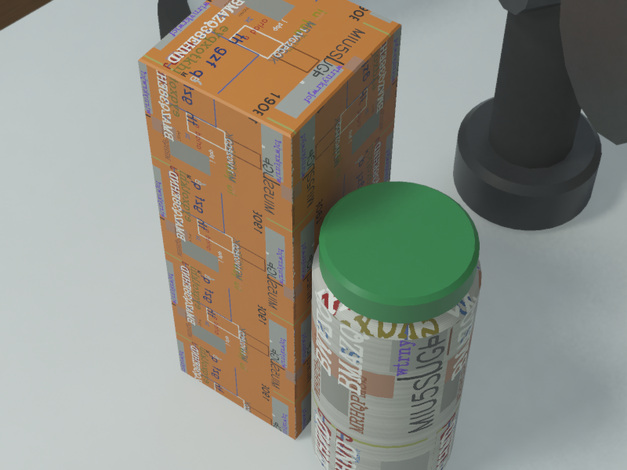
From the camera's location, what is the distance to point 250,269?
0.510 m

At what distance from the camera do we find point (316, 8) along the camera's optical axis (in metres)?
0.476

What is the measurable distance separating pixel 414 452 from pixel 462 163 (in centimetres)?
18.5

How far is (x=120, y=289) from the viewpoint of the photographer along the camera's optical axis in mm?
647

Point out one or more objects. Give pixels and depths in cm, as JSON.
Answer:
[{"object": "jar", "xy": [391, 327], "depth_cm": 47.1}]

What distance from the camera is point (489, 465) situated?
58.4cm

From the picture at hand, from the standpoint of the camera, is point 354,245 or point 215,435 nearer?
point 354,245

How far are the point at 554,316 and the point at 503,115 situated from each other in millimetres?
104

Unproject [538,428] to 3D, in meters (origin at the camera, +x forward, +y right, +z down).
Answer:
(0.597, 0.106, 0.091)

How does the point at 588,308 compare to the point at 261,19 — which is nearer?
the point at 261,19

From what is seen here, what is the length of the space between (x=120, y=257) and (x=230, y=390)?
108mm

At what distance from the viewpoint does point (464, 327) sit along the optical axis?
48.6 cm

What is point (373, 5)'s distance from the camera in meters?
0.787

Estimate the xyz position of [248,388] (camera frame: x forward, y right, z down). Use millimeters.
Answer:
(585, -30, 71)

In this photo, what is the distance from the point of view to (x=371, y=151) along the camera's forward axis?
0.504 m

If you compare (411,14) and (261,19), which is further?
(411,14)

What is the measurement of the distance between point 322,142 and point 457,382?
0.124 metres

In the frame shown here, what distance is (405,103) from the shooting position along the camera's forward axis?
733mm
